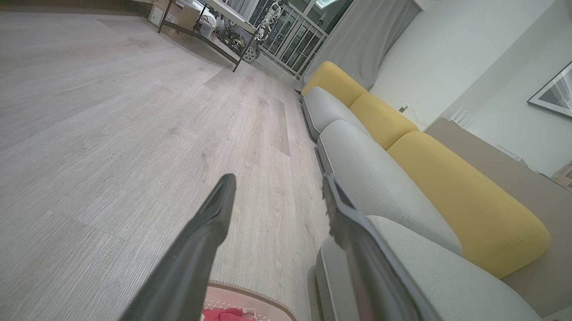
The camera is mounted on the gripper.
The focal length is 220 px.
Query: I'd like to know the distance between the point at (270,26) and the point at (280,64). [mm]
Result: 818 mm
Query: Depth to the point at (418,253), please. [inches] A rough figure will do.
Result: 23 in
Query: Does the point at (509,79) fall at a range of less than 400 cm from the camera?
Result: yes
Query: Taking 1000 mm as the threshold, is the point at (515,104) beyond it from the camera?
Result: yes
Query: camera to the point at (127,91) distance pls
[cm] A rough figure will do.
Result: 95 cm
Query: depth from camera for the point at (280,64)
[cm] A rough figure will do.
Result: 371 cm
